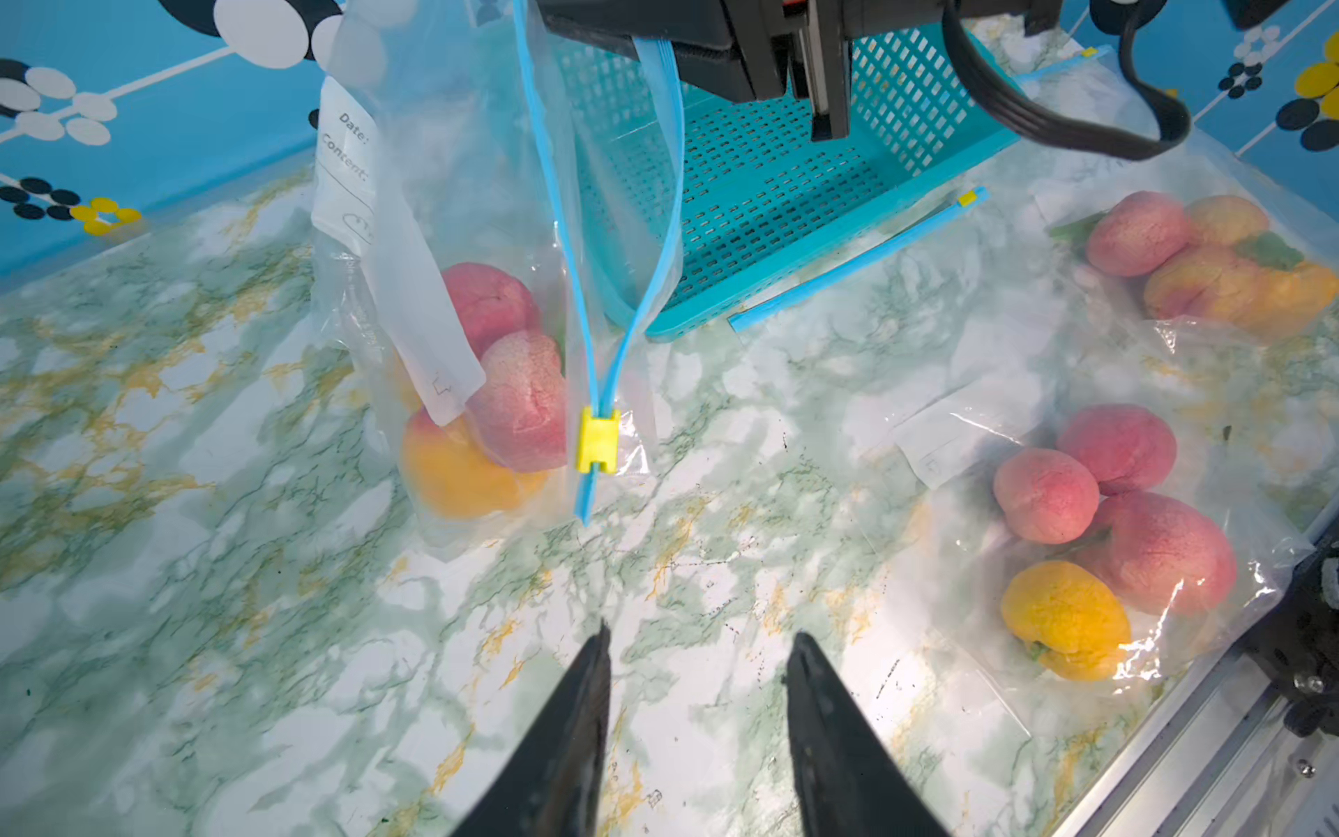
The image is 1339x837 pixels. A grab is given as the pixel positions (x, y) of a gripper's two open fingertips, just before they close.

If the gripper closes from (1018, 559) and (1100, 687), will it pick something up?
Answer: Yes

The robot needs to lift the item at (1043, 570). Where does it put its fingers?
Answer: [[1017, 557], [1107, 687]]

